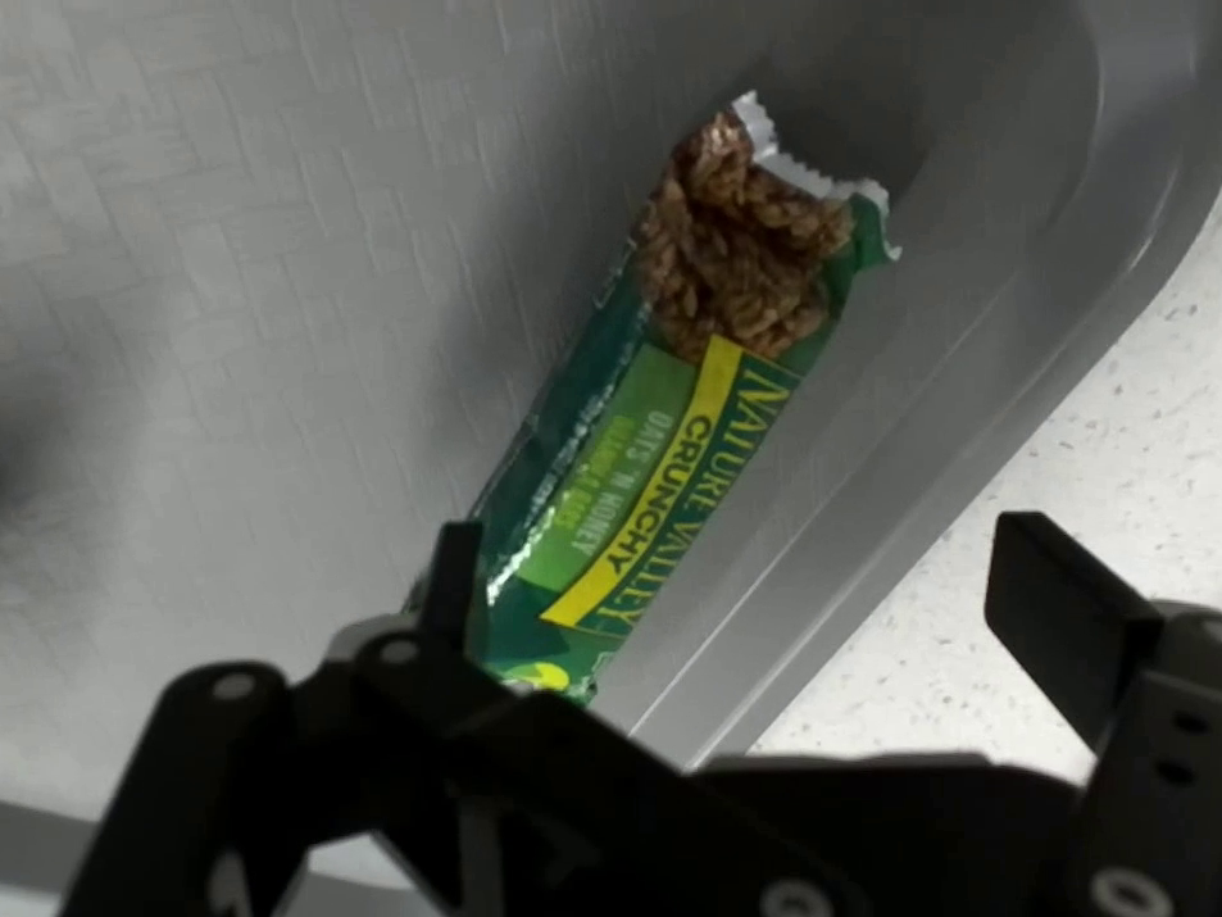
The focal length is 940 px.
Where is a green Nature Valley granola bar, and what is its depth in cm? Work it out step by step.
Pixel: (699, 345)
Edge pixels: (571, 348), (744, 466)
Size in the image = √((744 − 571)² + (466 − 348)²) = 209 px
Actual size ≈ 4.1 cm
Distance from the camera = focal length × actual size ÷ size in the image = 940 × 4.1 ÷ 209 = 18.4 cm
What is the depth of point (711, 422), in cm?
17.7
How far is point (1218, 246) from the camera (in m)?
0.214
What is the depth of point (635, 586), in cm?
19.1
